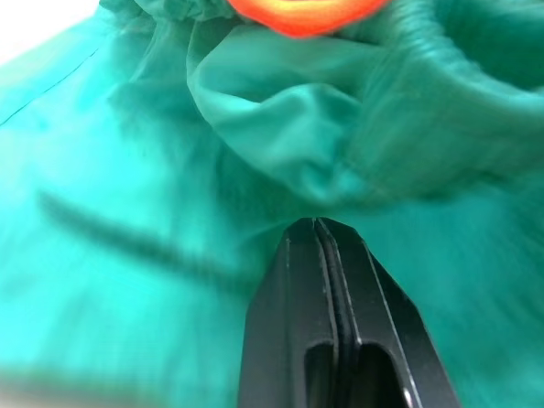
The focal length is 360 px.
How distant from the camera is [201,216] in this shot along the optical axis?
0.328ft

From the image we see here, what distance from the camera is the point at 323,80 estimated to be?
8.1 centimetres

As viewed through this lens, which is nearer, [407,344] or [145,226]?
[407,344]

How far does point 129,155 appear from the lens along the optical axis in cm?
11.5

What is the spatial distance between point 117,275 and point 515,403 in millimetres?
94

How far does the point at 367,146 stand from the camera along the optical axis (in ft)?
0.252

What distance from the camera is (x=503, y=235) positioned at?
8.7 centimetres

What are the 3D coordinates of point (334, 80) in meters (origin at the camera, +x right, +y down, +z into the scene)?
(0.014, -0.027, 0.080)

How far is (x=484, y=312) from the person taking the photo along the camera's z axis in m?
0.083

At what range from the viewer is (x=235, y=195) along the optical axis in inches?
3.94

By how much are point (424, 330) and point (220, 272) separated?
0.162ft

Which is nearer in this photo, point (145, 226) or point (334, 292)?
point (334, 292)

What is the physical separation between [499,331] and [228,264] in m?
0.065

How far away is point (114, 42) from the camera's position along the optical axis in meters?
0.146

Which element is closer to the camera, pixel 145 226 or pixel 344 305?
pixel 344 305

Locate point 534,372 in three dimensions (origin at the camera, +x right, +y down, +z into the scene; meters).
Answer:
(0.056, 0.036, 0.076)

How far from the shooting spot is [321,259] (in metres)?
0.072

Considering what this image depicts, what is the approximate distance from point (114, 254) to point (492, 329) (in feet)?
0.307

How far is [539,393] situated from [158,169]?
0.360 feet

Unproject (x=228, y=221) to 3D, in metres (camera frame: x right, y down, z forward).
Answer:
(-0.012, 0.005, 0.098)

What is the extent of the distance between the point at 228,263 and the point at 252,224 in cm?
1.2
